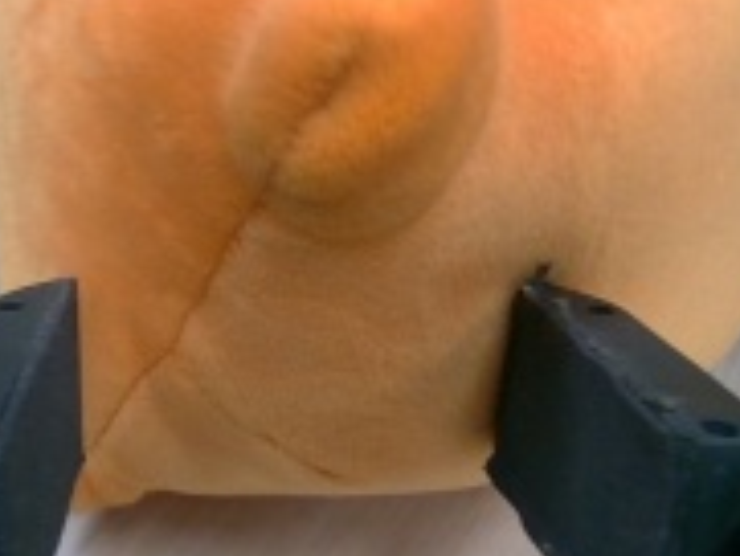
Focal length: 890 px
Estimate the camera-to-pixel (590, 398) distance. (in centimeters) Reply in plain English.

The depth is 8.7cm.

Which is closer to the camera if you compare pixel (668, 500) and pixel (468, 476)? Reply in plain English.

I'd say pixel (668, 500).

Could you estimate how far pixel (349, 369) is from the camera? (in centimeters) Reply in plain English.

Its depth is about 10.9cm.

